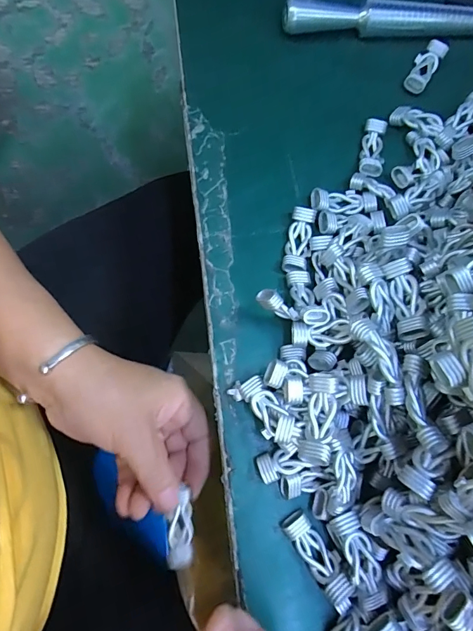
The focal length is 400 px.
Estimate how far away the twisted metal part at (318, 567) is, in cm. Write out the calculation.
Opposite edges: (291, 514), (351, 604)
Real size ≈ 5.7 cm
Size in pixels = √((351 - 291)² + (604 - 514)²) = 108 px
Distance = focal length · real size / size in pixels = 400 · 5.7 / 108 = 21.1 cm
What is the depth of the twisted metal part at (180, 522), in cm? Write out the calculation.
Opposite edges: (182, 485), (179, 570)
Real size ≈ 5.3 cm
Size in pixels = √((182 - 179)² + (570 - 485)²) = 85 px
Distance = focal length · real size / size in pixels = 400 · 5.3 / 85 = 24.9 cm
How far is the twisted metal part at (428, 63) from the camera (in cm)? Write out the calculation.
Opposite edges: (440, 40), (408, 92)
Real size ≈ 4.6 cm
Size in pixels = √((440 - 408)² + (92 - 40)²) = 61 px
Distance = focal length · real size / size in pixels = 400 · 4.6 / 61 = 30.2 cm
